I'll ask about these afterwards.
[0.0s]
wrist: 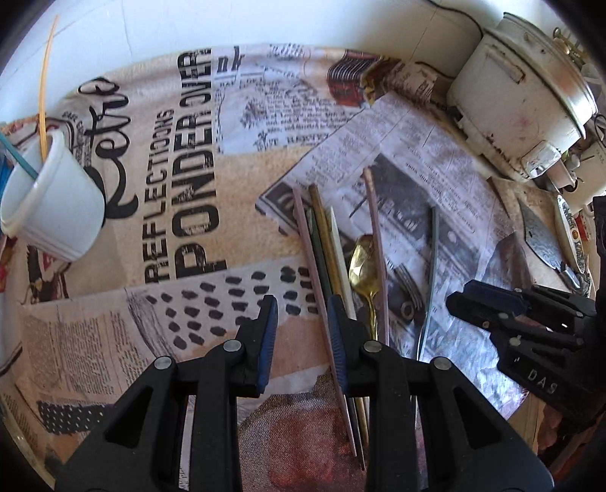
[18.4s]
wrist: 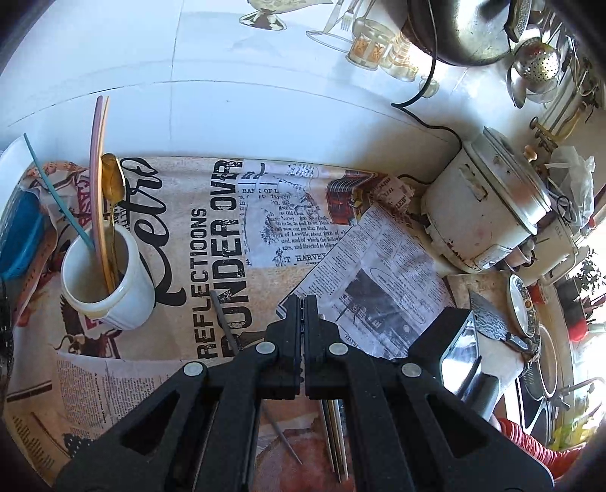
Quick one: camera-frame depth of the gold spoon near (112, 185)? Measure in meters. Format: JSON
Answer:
{"answer_m": 0.152}
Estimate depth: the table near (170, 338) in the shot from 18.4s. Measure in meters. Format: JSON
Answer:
{"answer_m": 0.216}
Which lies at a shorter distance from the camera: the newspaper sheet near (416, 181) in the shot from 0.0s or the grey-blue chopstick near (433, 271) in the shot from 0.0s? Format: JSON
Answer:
{"answer": "grey-blue chopstick"}
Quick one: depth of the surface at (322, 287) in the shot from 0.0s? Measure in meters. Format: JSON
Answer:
{"answer_m": 0.172}
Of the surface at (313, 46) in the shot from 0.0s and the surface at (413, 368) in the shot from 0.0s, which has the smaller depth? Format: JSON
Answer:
{"answer": "surface at (413, 368) in the shot from 0.0s"}
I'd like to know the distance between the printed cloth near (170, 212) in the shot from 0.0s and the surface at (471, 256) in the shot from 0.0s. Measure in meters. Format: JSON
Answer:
{"answer_m": 0.310}
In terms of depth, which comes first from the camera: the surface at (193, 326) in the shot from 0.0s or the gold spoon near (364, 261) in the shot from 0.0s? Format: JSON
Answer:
{"answer": "surface at (193, 326) in the shot from 0.0s"}
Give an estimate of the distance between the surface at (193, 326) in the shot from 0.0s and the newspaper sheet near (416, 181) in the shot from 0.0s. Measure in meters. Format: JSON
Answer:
{"answer_m": 0.260}
